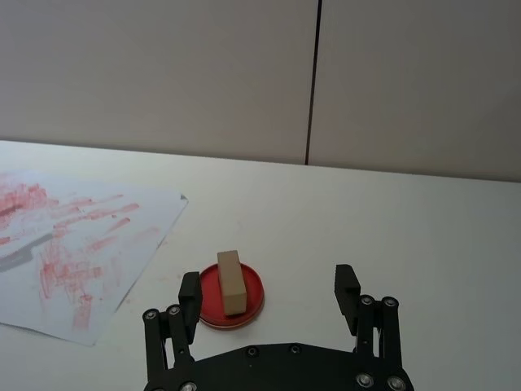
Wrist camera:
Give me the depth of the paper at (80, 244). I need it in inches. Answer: Looks like 13.7 inches.
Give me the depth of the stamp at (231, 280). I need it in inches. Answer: Looks like 10.2 inches.
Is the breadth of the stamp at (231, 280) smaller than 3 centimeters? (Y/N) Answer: Y.
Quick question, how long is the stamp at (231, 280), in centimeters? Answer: It's about 5.3 centimeters long.
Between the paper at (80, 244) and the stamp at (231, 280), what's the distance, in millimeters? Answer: My estimate is 195 millimeters.
